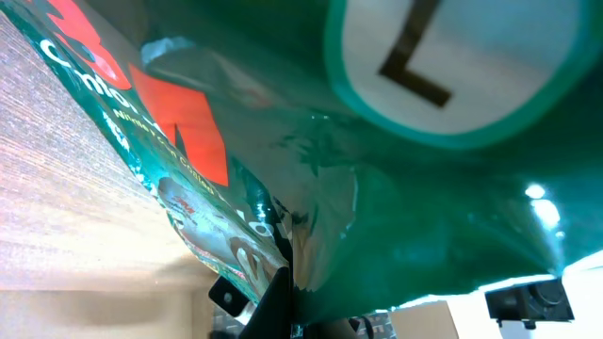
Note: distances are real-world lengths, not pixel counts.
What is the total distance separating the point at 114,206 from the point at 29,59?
6.59 inches

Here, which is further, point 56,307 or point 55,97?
point 56,307

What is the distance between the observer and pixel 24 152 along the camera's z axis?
0.17 metres

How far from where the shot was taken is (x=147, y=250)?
0.40 m

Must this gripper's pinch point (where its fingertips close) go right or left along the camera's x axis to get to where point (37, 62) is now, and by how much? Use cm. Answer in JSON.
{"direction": "left", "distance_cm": 9.9}

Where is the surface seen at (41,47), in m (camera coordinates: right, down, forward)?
(-0.091, -0.043, 0.108)

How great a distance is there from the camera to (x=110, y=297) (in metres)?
0.68

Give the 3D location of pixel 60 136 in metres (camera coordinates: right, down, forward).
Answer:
(-0.124, -0.017, 0.158)

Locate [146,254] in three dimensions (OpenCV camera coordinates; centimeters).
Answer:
(-21.6, 12.2, 43.1)

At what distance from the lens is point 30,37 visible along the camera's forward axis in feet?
0.34

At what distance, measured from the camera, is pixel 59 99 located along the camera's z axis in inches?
5.30

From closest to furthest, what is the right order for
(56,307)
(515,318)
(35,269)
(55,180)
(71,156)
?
1. (71,156)
2. (55,180)
3. (515,318)
4. (35,269)
5. (56,307)

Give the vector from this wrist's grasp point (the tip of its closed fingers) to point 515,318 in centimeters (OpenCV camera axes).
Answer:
(26.2, 14.6, 26.9)

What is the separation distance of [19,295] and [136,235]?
349mm

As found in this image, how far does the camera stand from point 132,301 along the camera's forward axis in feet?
2.43

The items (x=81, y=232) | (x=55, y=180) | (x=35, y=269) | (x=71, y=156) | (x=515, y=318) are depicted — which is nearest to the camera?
(x=71, y=156)

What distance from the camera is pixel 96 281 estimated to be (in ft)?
1.79

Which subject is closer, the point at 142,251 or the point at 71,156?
the point at 71,156

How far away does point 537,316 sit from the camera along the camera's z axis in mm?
345

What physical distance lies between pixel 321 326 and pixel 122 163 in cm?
18.1

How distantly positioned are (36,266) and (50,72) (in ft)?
1.30

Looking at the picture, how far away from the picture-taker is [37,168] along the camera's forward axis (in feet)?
0.60

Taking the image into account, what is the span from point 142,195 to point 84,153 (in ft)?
0.24

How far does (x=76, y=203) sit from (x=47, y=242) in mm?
122

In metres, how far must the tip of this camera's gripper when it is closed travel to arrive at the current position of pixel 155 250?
0.38

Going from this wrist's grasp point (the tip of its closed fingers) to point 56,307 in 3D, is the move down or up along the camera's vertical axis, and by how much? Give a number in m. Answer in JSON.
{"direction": "down", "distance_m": 0.219}

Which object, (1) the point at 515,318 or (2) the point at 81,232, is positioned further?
(1) the point at 515,318
